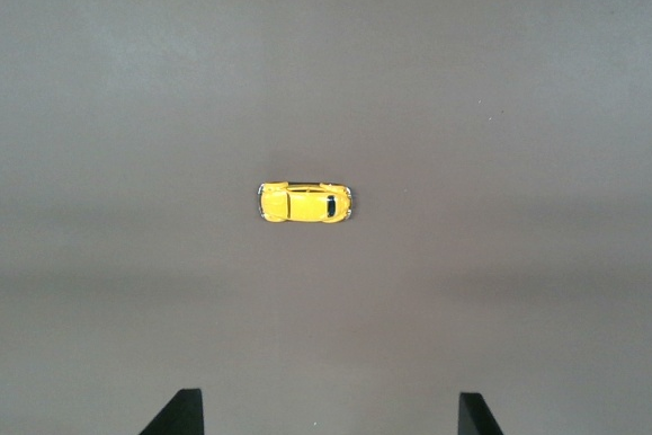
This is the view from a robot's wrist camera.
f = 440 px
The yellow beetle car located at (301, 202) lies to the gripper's left.
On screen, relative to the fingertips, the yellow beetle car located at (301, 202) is higher.
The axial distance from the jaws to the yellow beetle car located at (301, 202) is 34.7 cm.
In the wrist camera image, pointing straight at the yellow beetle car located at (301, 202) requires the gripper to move up.
